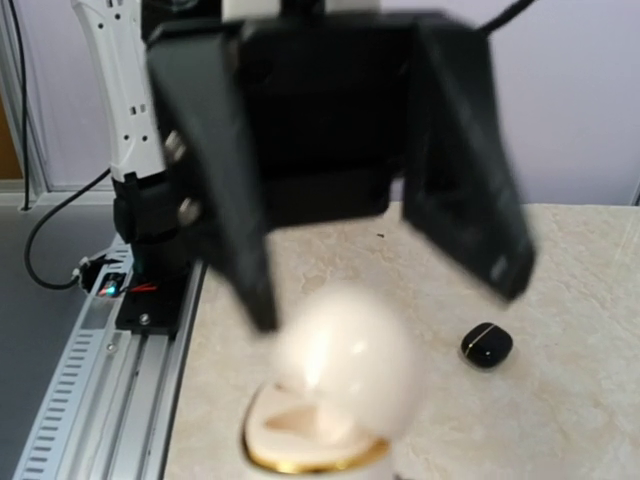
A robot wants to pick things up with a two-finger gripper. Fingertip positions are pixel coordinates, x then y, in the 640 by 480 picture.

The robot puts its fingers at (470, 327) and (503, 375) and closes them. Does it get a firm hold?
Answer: Yes

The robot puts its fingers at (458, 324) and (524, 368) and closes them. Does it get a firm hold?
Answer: Yes

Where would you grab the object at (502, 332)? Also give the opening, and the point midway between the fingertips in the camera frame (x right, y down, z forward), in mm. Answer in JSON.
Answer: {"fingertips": [[452, 340], [517, 363]], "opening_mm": 72, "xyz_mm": [176, 115, 507]}

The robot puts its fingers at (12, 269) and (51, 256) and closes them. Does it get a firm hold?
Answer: Yes

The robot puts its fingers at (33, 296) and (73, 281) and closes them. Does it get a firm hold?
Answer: No

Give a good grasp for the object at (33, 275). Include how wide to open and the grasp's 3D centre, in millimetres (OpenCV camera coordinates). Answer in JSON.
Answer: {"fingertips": [[17, 278], [50, 256]], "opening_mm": 51, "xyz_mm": [-342, 32, 575]}

